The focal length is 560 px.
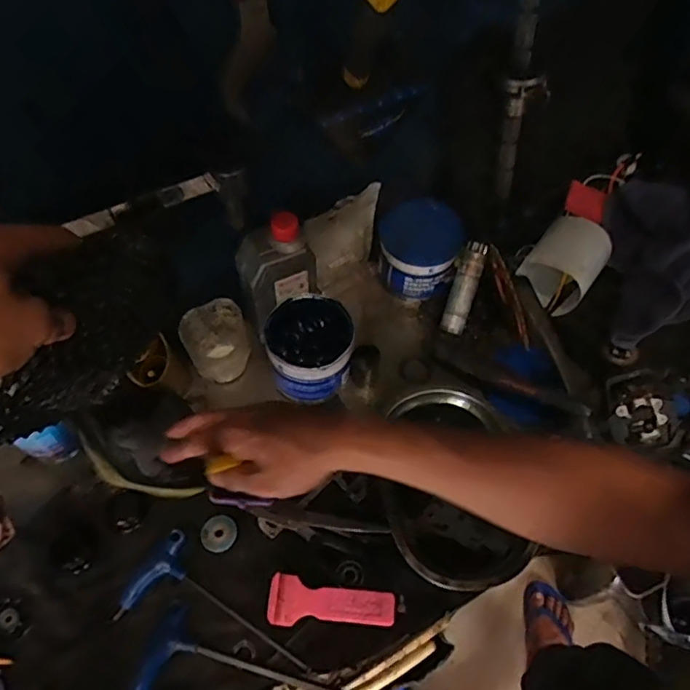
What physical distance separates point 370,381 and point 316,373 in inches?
3.46

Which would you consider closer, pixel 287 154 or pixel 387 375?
pixel 287 154

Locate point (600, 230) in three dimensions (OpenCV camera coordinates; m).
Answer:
(0.313, -0.141, 0.684)

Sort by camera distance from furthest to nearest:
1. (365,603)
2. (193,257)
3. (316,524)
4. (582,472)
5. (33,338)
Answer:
1. (193,257)
2. (316,524)
3. (365,603)
4. (582,472)
5. (33,338)

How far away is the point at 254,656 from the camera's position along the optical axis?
0.521 m

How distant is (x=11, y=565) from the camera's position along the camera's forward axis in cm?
56.9

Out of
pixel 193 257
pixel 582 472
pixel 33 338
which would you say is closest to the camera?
pixel 33 338

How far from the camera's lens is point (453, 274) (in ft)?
2.342

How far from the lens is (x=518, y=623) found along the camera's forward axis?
126.5 centimetres

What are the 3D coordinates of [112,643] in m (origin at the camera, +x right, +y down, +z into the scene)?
(-0.225, 0.289, 0.540)

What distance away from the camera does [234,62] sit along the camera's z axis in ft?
1.514

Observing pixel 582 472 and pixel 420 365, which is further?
pixel 420 365

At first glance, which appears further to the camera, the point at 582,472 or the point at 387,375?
the point at 387,375

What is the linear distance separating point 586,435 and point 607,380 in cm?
7.0

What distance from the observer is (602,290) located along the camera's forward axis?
682 millimetres

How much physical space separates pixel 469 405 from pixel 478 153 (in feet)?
0.978

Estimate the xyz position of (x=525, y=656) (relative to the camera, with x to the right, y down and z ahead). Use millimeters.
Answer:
(406, 703, 1257)

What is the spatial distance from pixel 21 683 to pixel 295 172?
0.553 m

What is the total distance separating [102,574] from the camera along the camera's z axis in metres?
0.575

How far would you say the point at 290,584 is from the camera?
1.779ft

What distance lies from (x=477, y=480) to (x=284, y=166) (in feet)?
1.145

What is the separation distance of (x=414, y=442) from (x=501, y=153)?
1.342ft

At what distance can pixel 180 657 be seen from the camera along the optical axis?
51.7cm
